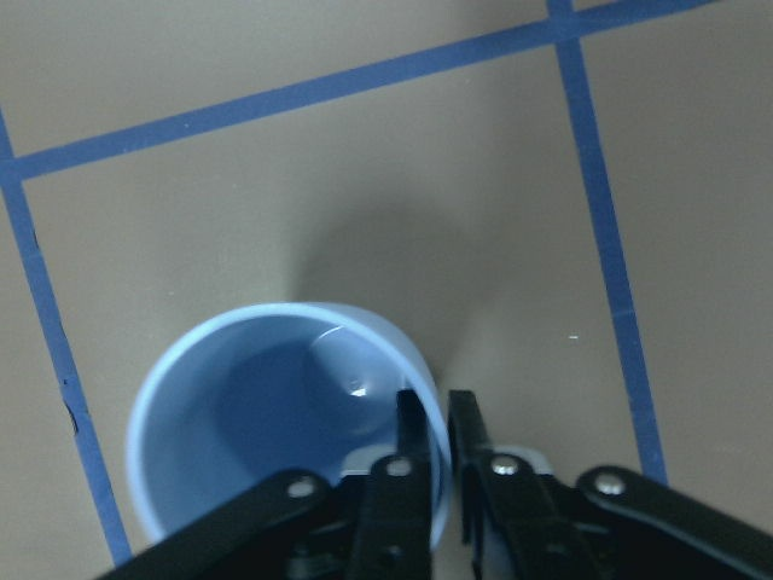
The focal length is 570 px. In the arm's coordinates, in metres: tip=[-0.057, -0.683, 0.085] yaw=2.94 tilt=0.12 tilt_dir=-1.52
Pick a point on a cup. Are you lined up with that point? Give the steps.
Cup: at (269, 389)
Spot straight below the gripper: (437, 424)
Error right in the picture ≈ -0.061 m
Error up in the picture ≈ -0.003 m
Picture right, in the arm's axes = (cos(yaw), sin(yaw)) = (cos(2.94), sin(2.94)) = (-0.980, 0.200)
Picture up, in the arm's axes = (-sin(yaw), cos(yaw)) = (-0.200, -0.980)
Move = error right × picture right + error up × picture up = -0.061 × (-0.980, 0.200) + (-0.003) × (-0.200, -0.980) = (0.060, -0.009) m
New position = tip + move = (-0.057, -0.683) + (0.060, -0.009) = (0.003, -0.692) m
Length of the move = √(0.060² + (-0.009)²) = 0.061 m
Lined up (within 0.02 m)? 0.061 ≥ 0.02, so no
